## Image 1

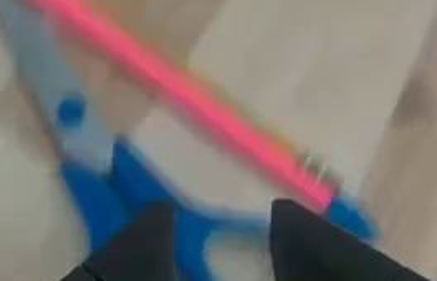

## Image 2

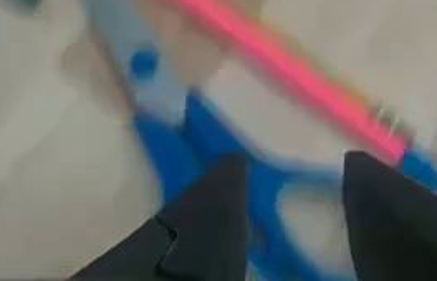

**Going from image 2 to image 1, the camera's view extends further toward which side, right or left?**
Right

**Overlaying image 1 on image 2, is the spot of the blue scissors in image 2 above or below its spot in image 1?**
Above

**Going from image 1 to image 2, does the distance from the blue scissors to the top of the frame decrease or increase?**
Decrease

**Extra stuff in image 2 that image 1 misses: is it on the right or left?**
Left

